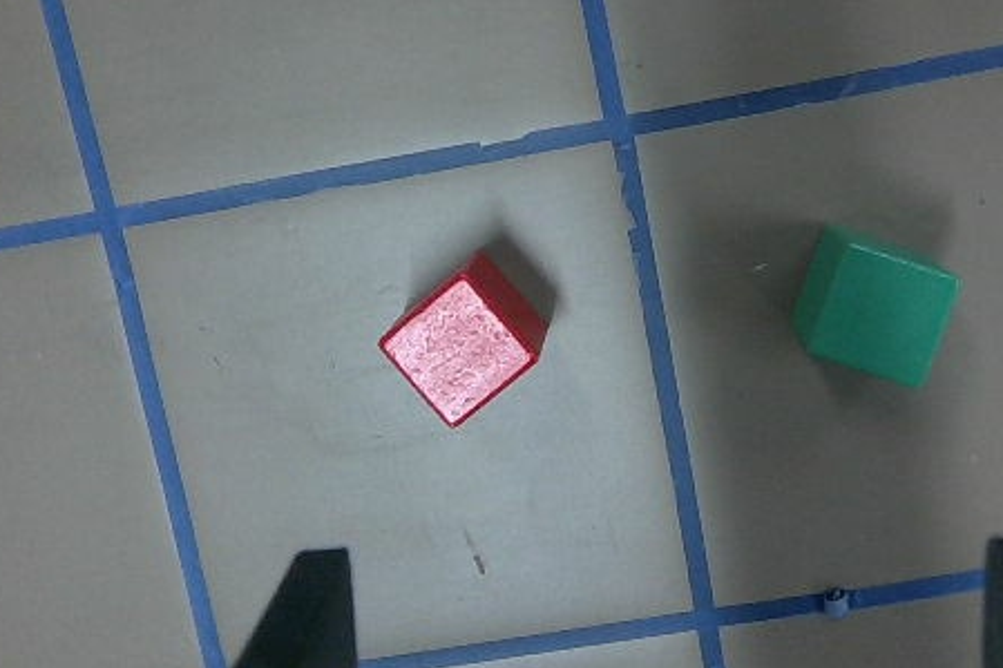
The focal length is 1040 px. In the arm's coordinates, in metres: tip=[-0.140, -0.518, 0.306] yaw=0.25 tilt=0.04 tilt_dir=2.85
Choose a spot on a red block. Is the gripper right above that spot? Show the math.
Red block: pixel (472, 336)
Where the gripper would land: (635, 257)
Gap right in the image ≈ -0.067 m
Gap up in the image ≈ -0.022 m
Image right, in the arm's axes = (cos(yaw), sin(yaw)) = (cos(0.25), sin(0.25)) = (0.969, 0.247)
Image up, in the arm's axes = (-sin(yaw), cos(yaw)) = (-0.247, 0.969)
Move = gap right × image right + gap up × image up = -0.067 × (0.969, 0.247) + (-0.022) × (-0.247, 0.969) = (-0.059, -0.038) m
New position = tip + move = (-0.140, -0.518) + (-0.059, -0.038) = (-0.199, -0.556) m
Distance to move = √((-0.059)² + (-0.038)²) = 0.070 m
Lined up (within 0.02 m)? 0.070 ≥ 0.02, so no
